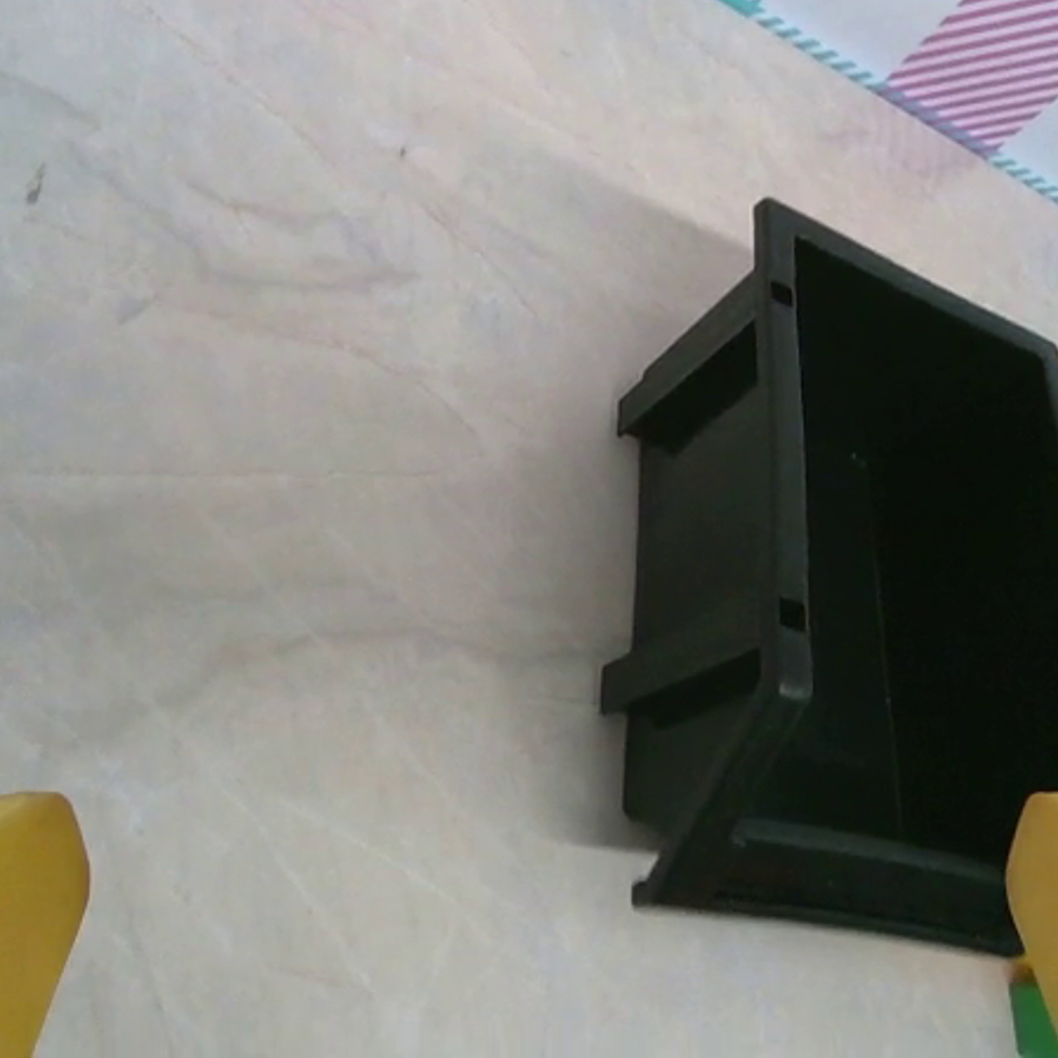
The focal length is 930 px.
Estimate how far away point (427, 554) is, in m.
0.252
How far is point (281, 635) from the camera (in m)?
0.225
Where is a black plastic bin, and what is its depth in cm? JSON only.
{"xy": [880, 656], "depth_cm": 30.6}
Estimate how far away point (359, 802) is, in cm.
21.7
